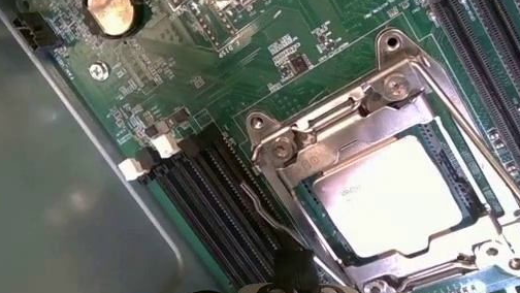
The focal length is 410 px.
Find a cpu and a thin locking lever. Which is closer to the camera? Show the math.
Cpu: at (398, 195), depth ≈ 14.3 cm
Thin locking lever: at (268, 218), depth ≈ 16.9 cm
Comparison: 14.3 < 16.9
Closer: cpu
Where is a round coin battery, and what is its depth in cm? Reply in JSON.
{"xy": [112, 6], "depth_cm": 15.0}
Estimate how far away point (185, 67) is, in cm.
15.6
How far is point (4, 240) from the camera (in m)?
0.124
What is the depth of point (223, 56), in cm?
15.1
